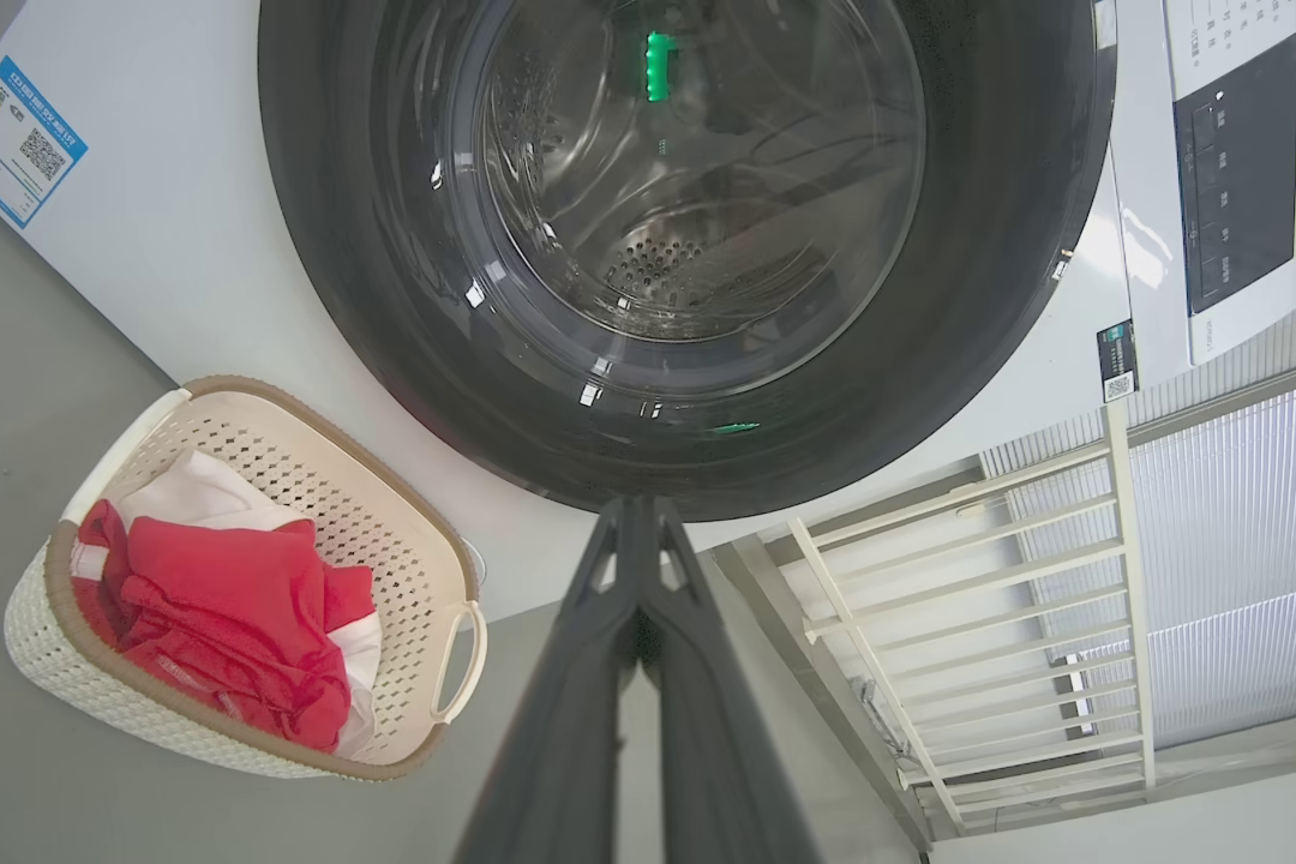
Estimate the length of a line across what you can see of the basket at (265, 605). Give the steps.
True span ~ 29.1 cm
Edge pixels: (82, 487), (448, 723)
Span in pixels = sqrt((448 - 82)**2 + (723 - 487)**2) = 435 px
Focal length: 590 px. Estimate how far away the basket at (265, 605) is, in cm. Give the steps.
Depth = focal length * true span / span in pixels = 590 * 29.1 / 435 = 39.5 cm
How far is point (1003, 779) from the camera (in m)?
2.12
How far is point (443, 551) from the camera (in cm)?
53.9
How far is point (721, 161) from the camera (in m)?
0.38
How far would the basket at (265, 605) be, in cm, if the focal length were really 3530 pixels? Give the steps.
Depth = focal length * true span / span in pixels = 3530 * 29.1 / 435 = 236.1 cm
